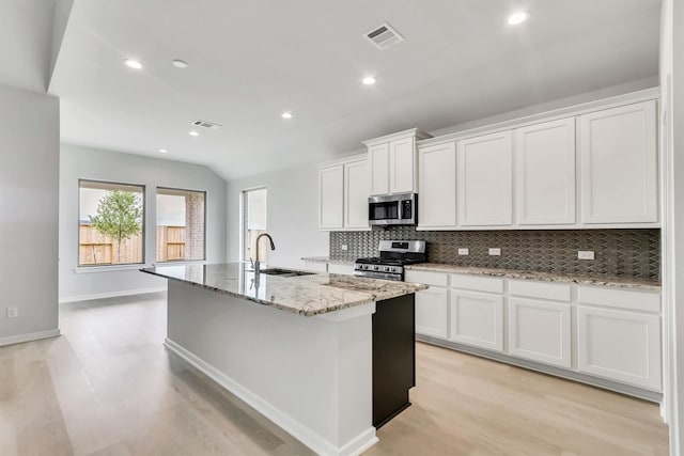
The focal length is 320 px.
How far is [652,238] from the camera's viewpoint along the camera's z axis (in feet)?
8.83

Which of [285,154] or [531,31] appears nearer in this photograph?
[531,31]

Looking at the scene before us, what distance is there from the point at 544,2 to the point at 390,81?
1.40m

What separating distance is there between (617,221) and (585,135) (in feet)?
2.53

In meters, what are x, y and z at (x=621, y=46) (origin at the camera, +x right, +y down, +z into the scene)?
(2.14, -1.39, 2.48)

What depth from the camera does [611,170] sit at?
263 centimetres

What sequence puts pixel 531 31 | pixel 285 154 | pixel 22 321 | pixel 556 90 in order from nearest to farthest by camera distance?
pixel 531 31
pixel 556 90
pixel 22 321
pixel 285 154

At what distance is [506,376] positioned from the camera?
2.81 metres

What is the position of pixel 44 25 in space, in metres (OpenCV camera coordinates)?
(-2.63, -1.80, 2.86)

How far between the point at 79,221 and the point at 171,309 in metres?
3.86

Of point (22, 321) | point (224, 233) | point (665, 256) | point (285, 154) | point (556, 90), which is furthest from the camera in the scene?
point (224, 233)

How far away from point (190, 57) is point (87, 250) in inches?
195

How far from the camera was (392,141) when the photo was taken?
4.07 metres

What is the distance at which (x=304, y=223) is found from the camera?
5.93 metres

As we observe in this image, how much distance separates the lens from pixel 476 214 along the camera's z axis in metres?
3.45

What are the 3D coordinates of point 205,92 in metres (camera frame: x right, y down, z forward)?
(-1.51, -1.50, 3.57)

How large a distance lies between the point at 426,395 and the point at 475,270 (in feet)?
4.53

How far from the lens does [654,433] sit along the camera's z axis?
2006mm

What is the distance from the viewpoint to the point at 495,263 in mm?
3588

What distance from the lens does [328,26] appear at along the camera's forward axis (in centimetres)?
241

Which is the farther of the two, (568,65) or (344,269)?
(344,269)

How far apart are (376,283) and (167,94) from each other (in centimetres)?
323

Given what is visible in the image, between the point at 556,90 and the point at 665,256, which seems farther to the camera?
the point at 556,90
